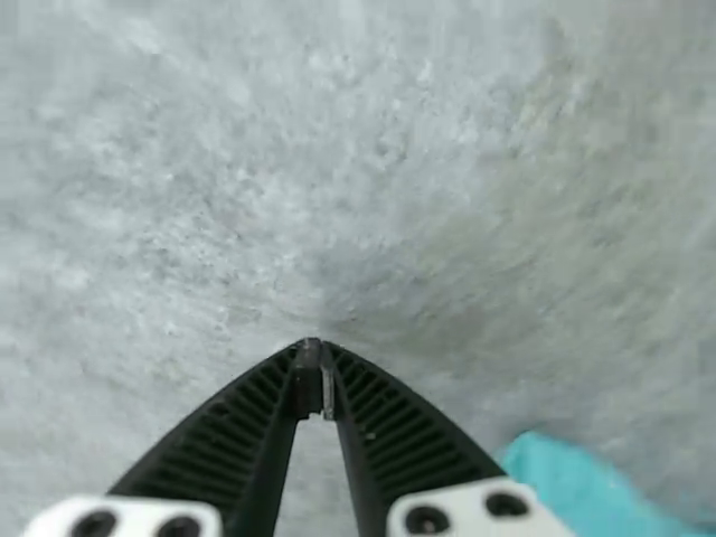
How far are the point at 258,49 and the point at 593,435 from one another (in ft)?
0.434

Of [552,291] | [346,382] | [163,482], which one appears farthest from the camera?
[552,291]

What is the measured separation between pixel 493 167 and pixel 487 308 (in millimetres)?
36

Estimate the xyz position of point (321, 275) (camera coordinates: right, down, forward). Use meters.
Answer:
(-0.006, 0.003, 0.129)

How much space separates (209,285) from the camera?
0.130 metres

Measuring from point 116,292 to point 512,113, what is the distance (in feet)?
0.349

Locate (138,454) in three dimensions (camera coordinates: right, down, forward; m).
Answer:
(-0.059, 0.054, 0.145)

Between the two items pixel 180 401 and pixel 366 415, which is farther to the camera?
pixel 180 401

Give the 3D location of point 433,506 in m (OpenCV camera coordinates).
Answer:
(0.013, 0.035, 0.074)

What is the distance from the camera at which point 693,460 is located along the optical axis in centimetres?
14.4

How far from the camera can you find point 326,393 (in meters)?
0.112

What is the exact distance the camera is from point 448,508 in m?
0.073

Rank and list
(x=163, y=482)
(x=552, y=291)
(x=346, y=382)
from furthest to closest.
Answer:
1. (x=552, y=291)
2. (x=346, y=382)
3. (x=163, y=482)

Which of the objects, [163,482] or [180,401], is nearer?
[163,482]

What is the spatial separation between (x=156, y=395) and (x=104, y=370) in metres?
0.015

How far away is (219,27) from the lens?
0.372 feet

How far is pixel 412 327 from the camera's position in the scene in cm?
13.3

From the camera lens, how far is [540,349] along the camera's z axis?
13.4 centimetres

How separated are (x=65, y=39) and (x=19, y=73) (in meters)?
0.014

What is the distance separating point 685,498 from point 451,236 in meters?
0.106

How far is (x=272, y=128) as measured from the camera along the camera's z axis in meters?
0.119

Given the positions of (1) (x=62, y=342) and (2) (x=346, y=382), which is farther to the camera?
(1) (x=62, y=342)

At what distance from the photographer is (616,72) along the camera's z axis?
0.115 metres
